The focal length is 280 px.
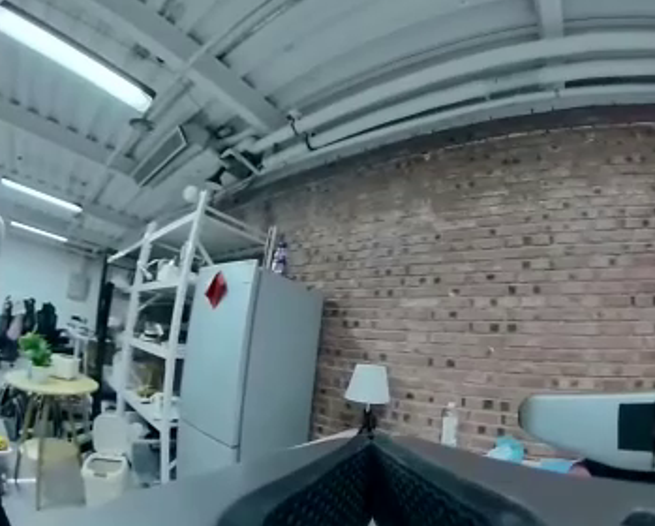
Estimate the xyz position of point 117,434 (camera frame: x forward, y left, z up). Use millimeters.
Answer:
(1243, 1191, -898)

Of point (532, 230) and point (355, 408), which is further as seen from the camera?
point (355, 408)

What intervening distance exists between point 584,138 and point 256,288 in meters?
1.804

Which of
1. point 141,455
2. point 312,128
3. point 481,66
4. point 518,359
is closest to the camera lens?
point 518,359

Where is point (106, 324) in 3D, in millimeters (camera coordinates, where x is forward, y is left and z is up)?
(2469, 2209, -544)

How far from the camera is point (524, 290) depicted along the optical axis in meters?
1.080

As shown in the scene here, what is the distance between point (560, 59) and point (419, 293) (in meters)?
1.461

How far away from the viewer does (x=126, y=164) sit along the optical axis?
9.649ft

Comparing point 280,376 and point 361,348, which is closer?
point 280,376

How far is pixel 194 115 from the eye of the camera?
91.39 inches

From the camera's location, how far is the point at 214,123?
239.4cm

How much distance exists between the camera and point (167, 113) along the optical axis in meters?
2.304

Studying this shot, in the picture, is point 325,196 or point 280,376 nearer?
point 280,376

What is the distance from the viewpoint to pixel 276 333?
136.4 cm

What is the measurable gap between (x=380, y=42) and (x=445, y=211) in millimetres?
1108

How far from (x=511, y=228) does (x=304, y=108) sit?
5.651 feet

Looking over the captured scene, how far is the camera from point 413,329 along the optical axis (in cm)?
134.6

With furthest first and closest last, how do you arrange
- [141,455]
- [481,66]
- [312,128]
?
[312,128], [141,455], [481,66]

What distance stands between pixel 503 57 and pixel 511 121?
422 millimetres

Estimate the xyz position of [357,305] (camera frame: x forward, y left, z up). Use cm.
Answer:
(159.6, -16.9, -23.9)

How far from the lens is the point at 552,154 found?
116.1 cm

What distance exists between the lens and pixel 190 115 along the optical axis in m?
2.322

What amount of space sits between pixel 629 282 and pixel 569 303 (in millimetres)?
287
